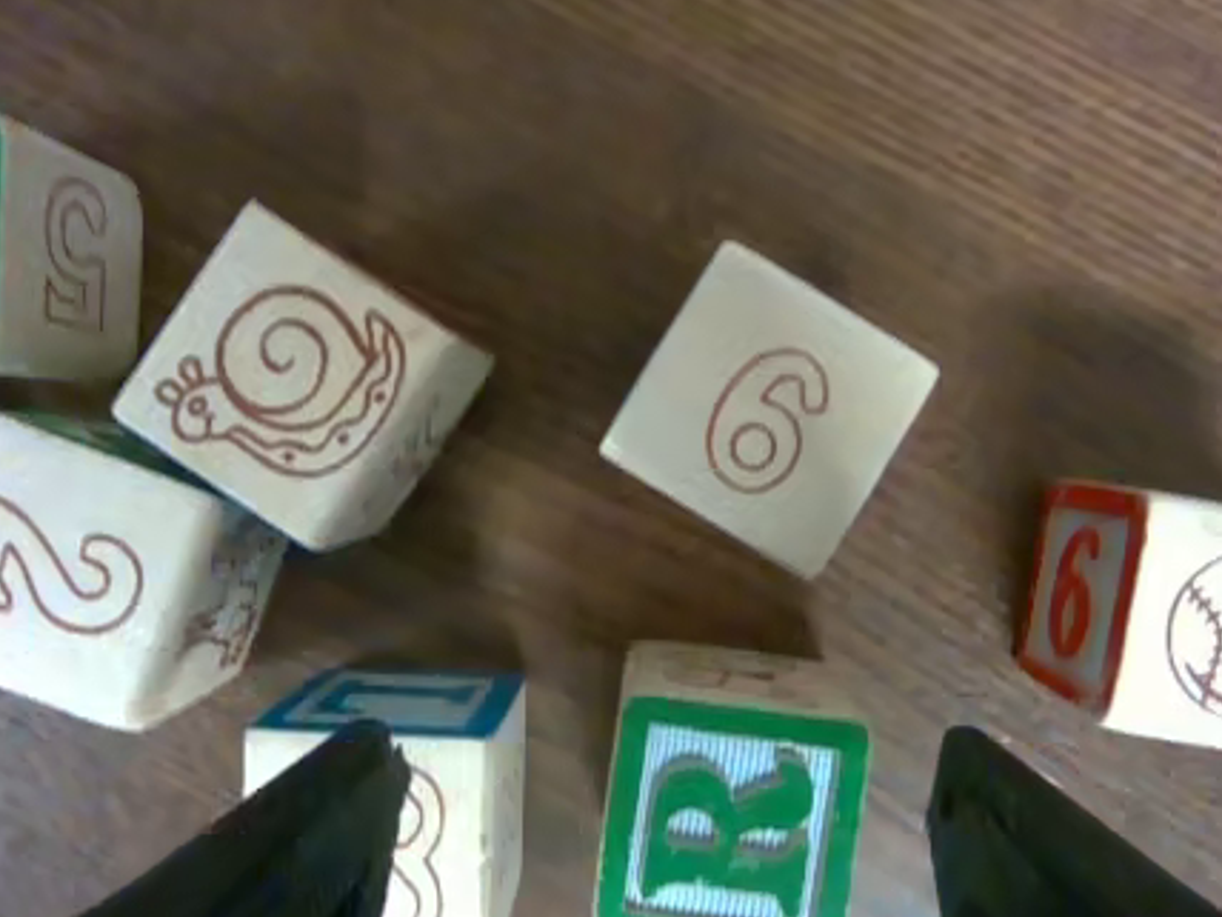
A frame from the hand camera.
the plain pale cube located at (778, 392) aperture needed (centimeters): 3.0
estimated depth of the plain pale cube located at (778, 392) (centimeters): 10.9
